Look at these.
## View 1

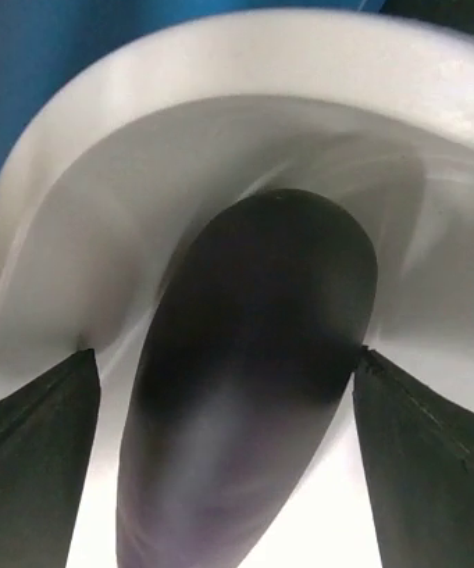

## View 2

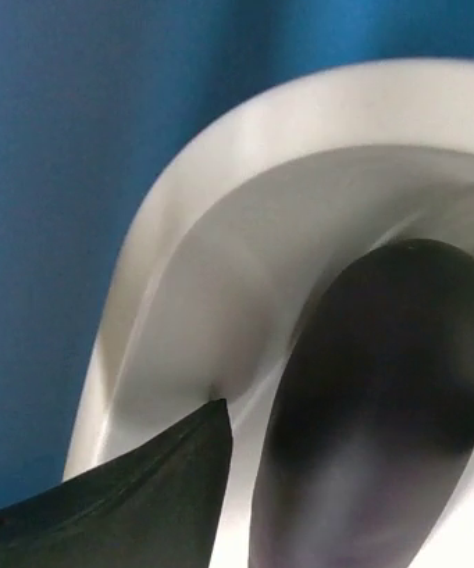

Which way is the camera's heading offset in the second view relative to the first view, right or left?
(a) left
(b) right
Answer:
a
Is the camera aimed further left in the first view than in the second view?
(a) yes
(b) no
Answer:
b
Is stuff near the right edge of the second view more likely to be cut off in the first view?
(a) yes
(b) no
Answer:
b
